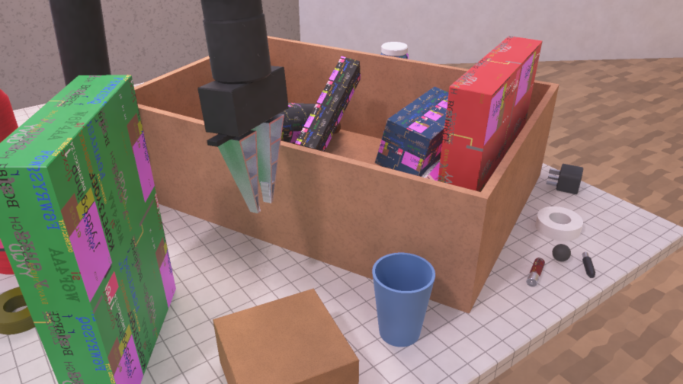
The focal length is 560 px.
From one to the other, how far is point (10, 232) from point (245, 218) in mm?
400

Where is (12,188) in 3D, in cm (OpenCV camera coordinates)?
(-25.1, -0.3, 42.6)

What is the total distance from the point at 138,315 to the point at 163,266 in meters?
0.10

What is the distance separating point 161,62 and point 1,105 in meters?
0.76

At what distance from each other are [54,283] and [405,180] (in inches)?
14.82

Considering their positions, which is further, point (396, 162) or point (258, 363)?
point (396, 162)

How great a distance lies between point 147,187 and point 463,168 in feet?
1.24

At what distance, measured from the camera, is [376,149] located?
107.6 cm

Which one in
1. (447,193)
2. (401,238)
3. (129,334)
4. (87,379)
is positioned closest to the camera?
(87,379)

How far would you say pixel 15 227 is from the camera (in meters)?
0.44

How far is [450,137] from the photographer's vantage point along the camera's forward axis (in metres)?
0.68

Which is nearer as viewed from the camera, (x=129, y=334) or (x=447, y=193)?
(x=129, y=334)

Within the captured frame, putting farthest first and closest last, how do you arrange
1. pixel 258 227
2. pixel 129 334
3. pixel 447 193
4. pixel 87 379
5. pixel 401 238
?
pixel 258 227 > pixel 401 238 > pixel 447 193 > pixel 129 334 > pixel 87 379

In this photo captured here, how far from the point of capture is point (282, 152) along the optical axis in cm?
72.8

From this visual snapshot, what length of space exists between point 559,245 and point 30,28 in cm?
114.7

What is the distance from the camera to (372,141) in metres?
1.11

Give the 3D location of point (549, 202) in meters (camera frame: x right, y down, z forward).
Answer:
(0.343, 0.017, 0.919)

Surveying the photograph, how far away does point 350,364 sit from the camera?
0.55 m

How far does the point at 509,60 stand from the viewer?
2.469ft

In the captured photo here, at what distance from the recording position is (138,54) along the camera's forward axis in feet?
4.47

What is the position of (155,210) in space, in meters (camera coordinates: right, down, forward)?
(-0.220, 0.022, 0.658)

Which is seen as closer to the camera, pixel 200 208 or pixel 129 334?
pixel 129 334

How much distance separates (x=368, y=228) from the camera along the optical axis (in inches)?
28.19
